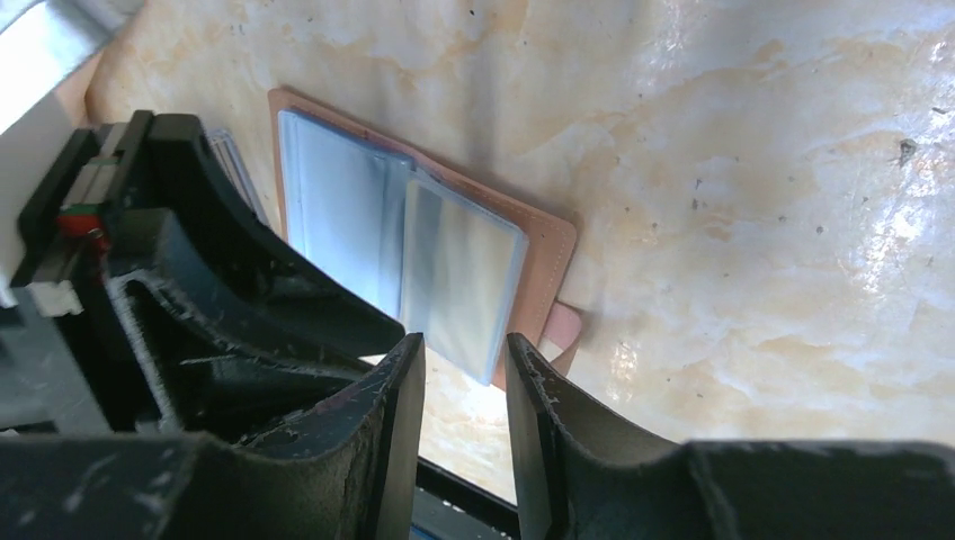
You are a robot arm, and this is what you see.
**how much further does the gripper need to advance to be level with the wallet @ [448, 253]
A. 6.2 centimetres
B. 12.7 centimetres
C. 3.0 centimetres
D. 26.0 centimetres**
A. 6.2 centimetres

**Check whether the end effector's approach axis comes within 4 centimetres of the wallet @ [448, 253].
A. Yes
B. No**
A. Yes

